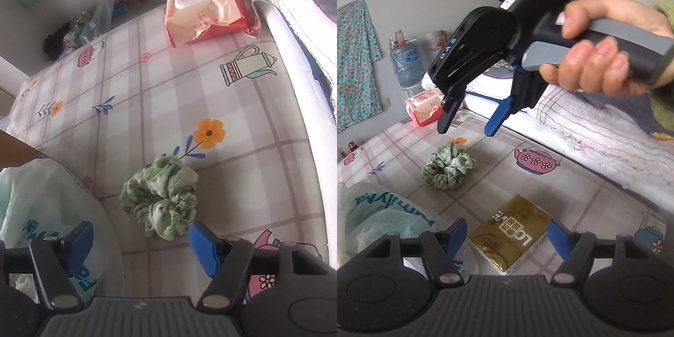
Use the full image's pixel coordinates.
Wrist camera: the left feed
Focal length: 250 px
### depth from camera for the scrunchie located at <164, 194>
approx. 244 millimetres

### Measure the spot at pixel <107, 173> to the scrunchie located at <164, 194>, straight line.
approx. 118 millimetres

### how far away is the spot at pixel <134, 277> from the spot at pixel <123, 241>
approx. 45 millimetres

### How far into the scene is the spot at pixel <214, 31>, counting from the camera?
approx. 311 millimetres

